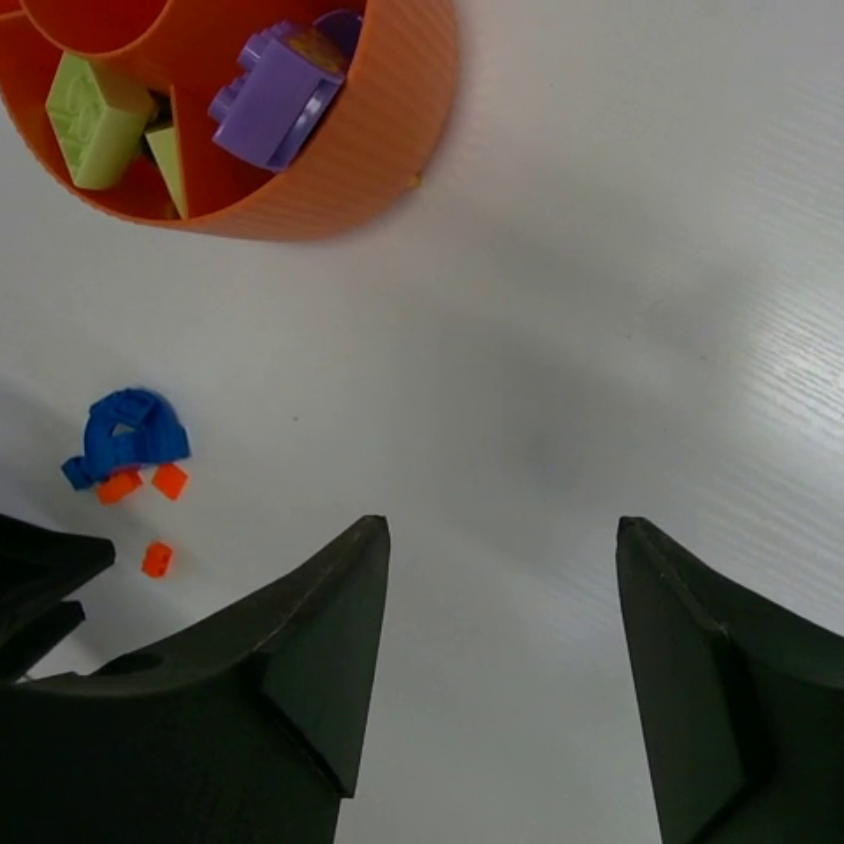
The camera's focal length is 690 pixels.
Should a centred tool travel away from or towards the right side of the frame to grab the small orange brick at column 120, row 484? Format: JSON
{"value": "away from"}
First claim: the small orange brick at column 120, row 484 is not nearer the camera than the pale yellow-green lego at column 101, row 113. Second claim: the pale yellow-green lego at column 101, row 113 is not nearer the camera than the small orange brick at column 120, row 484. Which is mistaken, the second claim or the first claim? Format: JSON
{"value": "the second claim"}
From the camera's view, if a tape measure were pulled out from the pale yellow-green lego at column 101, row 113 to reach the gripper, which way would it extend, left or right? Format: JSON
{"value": "right"}
